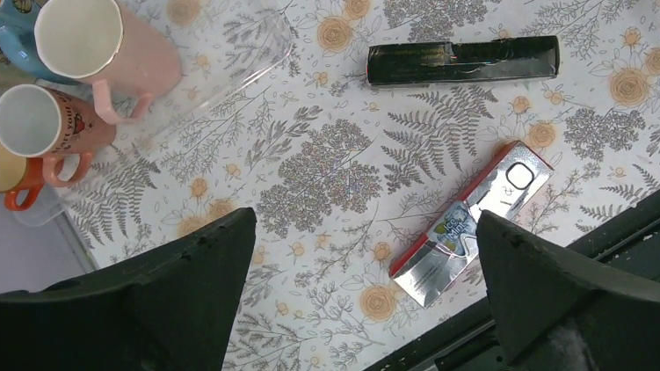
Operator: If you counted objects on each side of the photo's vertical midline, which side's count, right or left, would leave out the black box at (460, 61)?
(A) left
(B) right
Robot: A
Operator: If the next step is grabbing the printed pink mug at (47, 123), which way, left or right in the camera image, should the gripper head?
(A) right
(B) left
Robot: B
